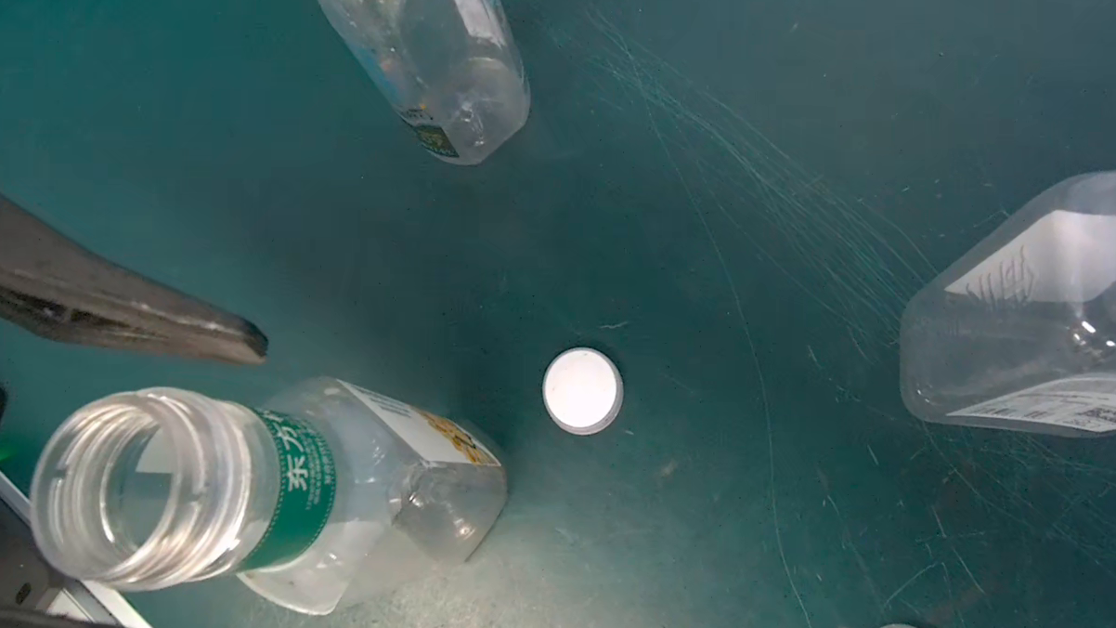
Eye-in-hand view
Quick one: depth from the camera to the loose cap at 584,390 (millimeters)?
The camera is 319 millimeters from the loose cap at 584,390.
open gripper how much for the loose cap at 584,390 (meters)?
roughly 0.041 meters
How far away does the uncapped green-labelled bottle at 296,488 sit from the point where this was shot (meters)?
I'd estimate 0.165 meters.
